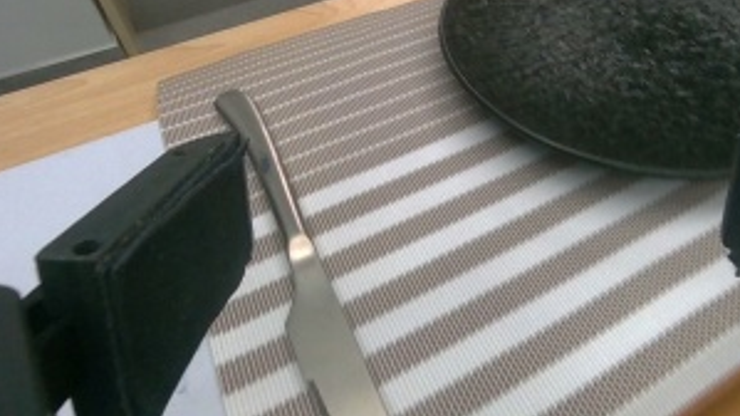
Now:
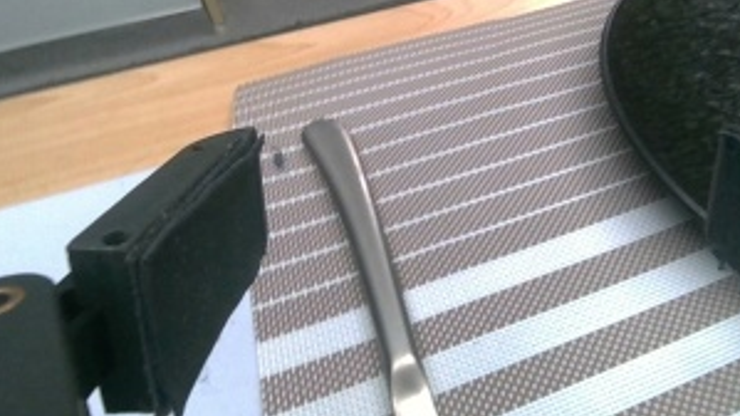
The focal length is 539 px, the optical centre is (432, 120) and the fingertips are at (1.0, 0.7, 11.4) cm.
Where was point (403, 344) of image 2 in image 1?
[298, 229]
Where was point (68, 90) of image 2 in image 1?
[4, 98]
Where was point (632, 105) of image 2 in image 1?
[461, 54]
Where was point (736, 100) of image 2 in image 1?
[542, 48]
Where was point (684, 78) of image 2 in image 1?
[504, 35]
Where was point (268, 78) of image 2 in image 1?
[185, 72]
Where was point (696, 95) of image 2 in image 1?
[512, 46]
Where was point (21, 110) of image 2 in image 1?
out of view
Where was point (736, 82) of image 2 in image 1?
[543, 36]
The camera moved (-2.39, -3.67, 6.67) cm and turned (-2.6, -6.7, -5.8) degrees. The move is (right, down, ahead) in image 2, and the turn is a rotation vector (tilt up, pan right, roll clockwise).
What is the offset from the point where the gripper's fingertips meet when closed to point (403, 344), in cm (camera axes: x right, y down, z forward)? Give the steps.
Same point in image 1: (298, 229)
Lens distortion: small
Without the rotation = (298, 229) rotated by (2.6, 6.7, 5.8) degrees = (355, 191)
Parallax in y = 191 - 344 = -153 px
Pixels from centre = 191 - 120 = 71 px
Depth = (focal length * move down - pixels from centre * move ahead) / parallax = (539 * (-3.67) - 71 * 6.67) / (-153) = (-1978.13 - 473.57) / (-153) = -2451.7 / (-153) = 16.0 cm
Right of the camera = (x - centre x) * depth / focal length = (403 - 432) * 16.0 / 539 = -0.9 cm
Down from the camera = (y - centre y) * depth / focal length = (344 - 120) * 16.0 / 539 = 6.6 cm
Offset = (right, down, depth) - fingertips = (-0.9, 6.6, 16.0) - (1.0, 0.7, 11.4) = (-1.9, 5.9, 4.6) cm
Is that point where the fingertips would close? no
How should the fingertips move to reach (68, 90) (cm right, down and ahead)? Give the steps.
Same point in image 1: (4, 98)
Lens distortion: small
Without the rotation = (4, 98) rotated by (2.6, 6.7, 5.8) degrees = (102, 39)
Parallax in y = 39 - 90 = -51 px
Pixels from centre = 39 - 120 = -81 px
Depth = (focal length * move down - pixels from centre * move ahead) / parallax = (539 * (-3.67) - (-81) * 6.67) / (-51) = (-1978.13 - (-540.27)) / (-51) = -1437.86 / (-51) = 28.2 cm
Right of the camera ~ -19.3 cm
Down from the camera ~ -1.6 cm
Offset = (right, down, depth) - fingertips = (-19.3, -1.6, 28.2) - (1.0, 0.7, 11.4) = (-20.3, -2.3, 16.8) cm
Is that point where the fingertips would close? no
